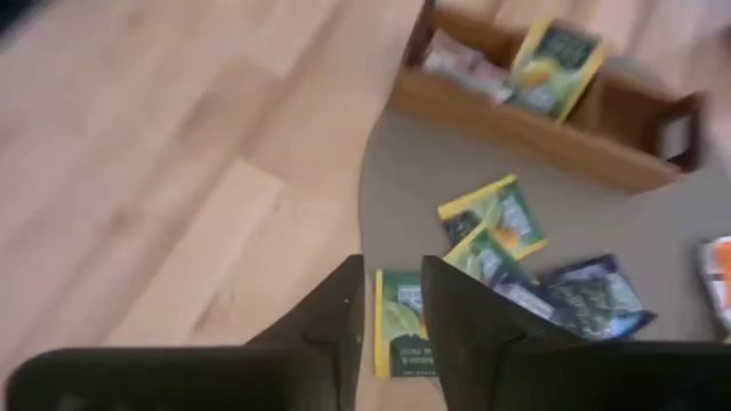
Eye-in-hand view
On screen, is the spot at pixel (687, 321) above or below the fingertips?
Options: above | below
below
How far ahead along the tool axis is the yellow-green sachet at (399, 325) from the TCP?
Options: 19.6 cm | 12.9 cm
12.9 cm
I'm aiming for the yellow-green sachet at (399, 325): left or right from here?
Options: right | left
right
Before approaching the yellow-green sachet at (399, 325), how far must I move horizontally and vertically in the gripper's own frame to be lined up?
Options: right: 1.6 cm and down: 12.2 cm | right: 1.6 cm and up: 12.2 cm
right: 1.6 cm and down: 12.2 cm
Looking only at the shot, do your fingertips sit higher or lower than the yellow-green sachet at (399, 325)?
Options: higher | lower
higher
